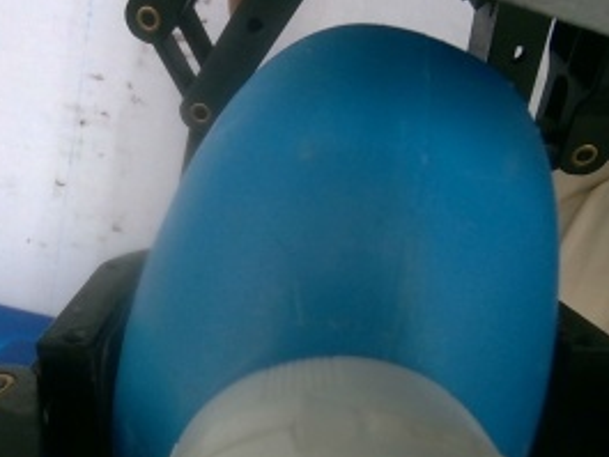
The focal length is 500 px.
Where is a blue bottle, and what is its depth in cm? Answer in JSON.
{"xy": [357, 242], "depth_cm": 6.8}
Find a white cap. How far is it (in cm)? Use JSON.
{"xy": [334, 442], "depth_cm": 5.1}
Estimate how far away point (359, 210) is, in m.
0.069
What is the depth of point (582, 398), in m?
0.079
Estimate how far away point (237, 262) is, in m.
0.071
